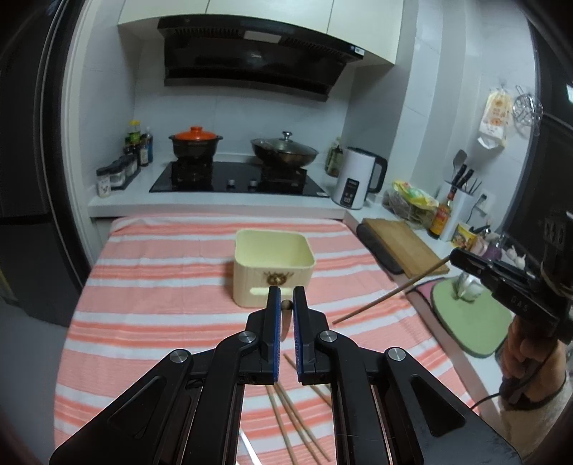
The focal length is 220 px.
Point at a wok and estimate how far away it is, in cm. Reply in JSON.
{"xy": [285, 152], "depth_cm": 86.1}
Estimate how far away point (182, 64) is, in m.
0.72
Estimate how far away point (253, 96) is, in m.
1.03
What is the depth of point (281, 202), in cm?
81.2
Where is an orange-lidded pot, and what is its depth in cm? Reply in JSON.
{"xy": [195, 143], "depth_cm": 80.0}
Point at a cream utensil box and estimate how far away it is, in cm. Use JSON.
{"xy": [274, 258], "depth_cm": 54.7}
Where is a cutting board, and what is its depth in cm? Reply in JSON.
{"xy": [401, 247], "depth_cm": 65.3}
